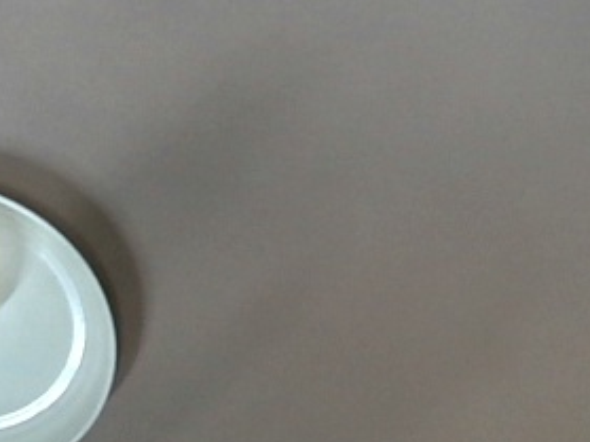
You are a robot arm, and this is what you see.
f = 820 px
Distance of the point at (x=343, y=7) from the lens? Measure in m. A rough figure will do.
=> ~0.42m
Measure the point at (x=254, y=398) to the point at (x=343, y=7), straight line. Measure in m. A rough figure will do.
=> ~0.24m
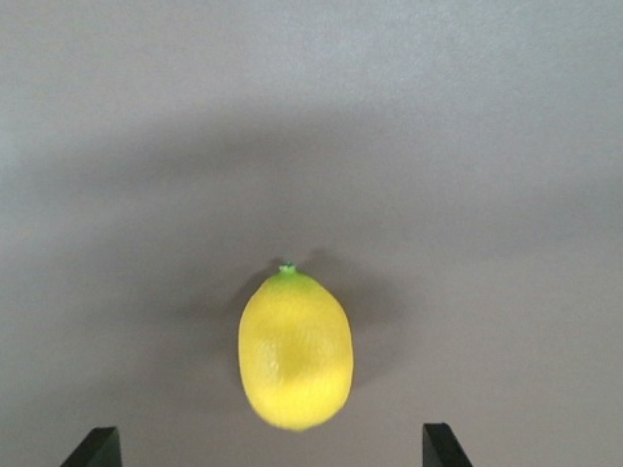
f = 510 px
Distance of the point at (x=461, y=417) from the lens? Measure in m. A rough figure will do.
=> ~0.31m
Measure the point at (x=284, y=32) to the point at (x=226, y=47), straight line. Measure in m. A rough figure will do.
=> ~0.03m
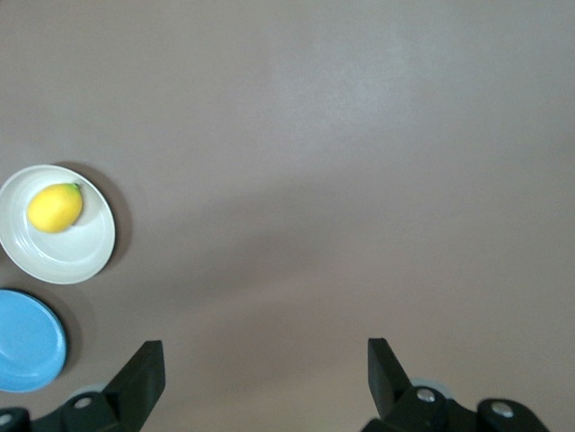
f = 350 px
Distance of the point at (x=345, y=156) from the lens? Measure in m. A rough figure will do.
=> ~0.54m
Measure the point at (x=345, y=156) to the point at (x=374, y=172), straight line. Measure in m. A rough figure will do.
=> ~0.05m
